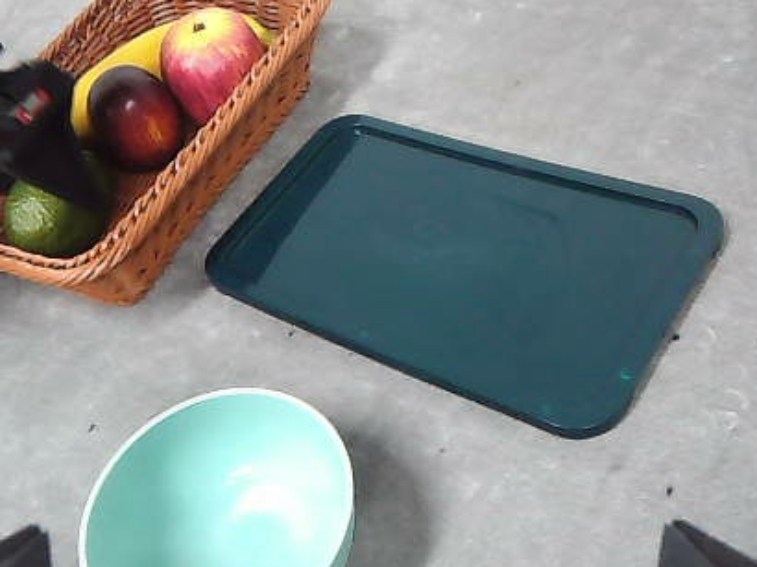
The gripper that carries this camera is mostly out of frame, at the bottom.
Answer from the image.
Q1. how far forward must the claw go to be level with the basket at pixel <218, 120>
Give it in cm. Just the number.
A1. 41.9

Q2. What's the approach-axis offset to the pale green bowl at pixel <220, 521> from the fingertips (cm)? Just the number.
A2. 24.0

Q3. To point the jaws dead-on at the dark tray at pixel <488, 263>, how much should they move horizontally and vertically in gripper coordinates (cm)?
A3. 7.5 to the right, 5.1 down

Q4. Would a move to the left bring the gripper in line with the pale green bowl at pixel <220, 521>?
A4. yep

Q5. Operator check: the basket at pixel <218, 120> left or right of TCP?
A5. left

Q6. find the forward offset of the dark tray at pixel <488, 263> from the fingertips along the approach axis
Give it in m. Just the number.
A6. 0.347

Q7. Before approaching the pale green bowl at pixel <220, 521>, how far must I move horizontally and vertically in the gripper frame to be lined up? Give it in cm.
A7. 6.5 to the left, 15.0 down

